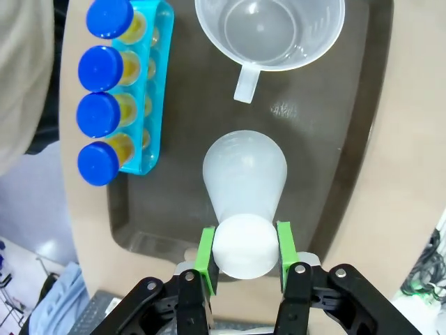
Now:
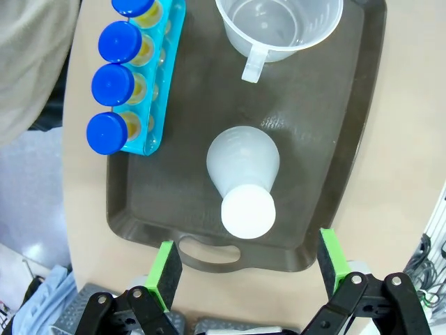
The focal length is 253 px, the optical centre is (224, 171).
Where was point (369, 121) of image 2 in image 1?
[376, 125]
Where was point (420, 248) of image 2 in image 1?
[430, 242]
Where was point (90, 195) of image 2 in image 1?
[94, 209]
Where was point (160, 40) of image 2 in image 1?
[147, 55]
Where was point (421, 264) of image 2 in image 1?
[430, 258]
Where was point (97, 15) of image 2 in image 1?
[82, 27]
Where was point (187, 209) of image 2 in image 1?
[191, 220]
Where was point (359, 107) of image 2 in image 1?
[366, 113]
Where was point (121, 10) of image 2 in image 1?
[98, 34]
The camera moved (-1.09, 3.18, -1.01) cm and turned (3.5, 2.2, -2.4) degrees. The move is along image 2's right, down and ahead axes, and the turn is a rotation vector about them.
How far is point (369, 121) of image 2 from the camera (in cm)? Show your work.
Same point in image 1: (376, 125)
Lens distortion: too large to triangulate
Depth by eye ≈ 28.4 cm
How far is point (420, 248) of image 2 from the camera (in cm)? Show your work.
Same point in image 1: (430, 242)
Lens distortion: too large to triangulate
Depth by eye ≈ 49.9 cm
